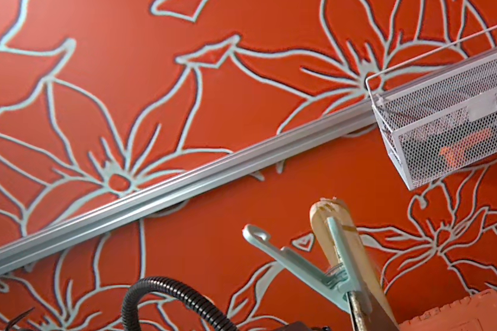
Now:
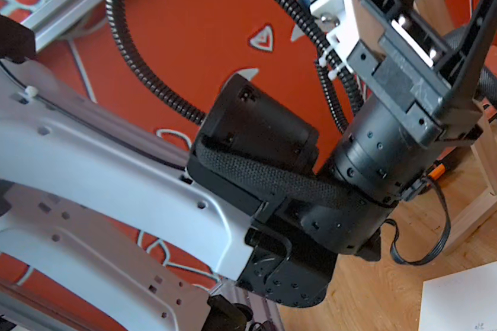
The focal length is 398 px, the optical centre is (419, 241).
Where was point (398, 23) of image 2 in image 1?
moved
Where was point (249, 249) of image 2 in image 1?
moved
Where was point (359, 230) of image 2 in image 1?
moved
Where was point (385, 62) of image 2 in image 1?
moved
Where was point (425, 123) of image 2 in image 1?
moved
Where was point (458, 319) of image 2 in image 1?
out of view
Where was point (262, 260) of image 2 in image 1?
moved
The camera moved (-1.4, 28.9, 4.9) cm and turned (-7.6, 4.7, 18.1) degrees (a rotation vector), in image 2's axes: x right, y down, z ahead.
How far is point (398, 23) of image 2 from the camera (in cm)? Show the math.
In image 1: it moved, so can't triangulate
Estimated depth ≈ 21.4 cm
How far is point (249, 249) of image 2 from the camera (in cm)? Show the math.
In image 1: it moved, so can't triangulate
Estimated depth ≈ 28.4 cm
